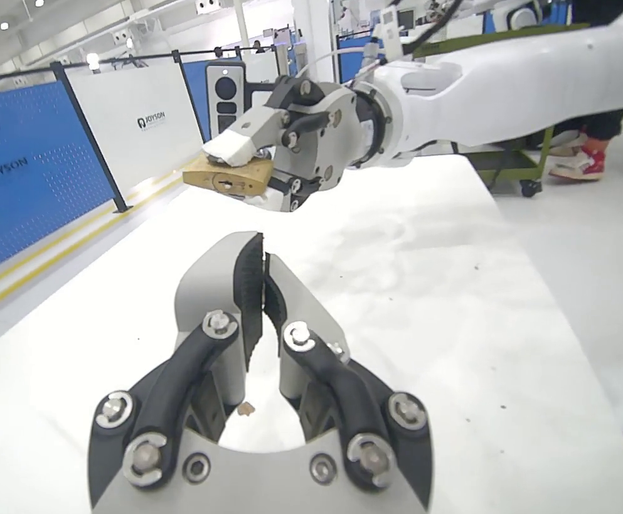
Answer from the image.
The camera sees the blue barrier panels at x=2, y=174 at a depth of 149 centimetres.
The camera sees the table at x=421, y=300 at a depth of 30 centimetres.
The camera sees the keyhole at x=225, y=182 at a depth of 16 centimetres.
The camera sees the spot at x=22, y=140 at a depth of 158 centimetres.
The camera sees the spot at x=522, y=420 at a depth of 20 centimetres.
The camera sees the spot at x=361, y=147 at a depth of 24 centimetres.
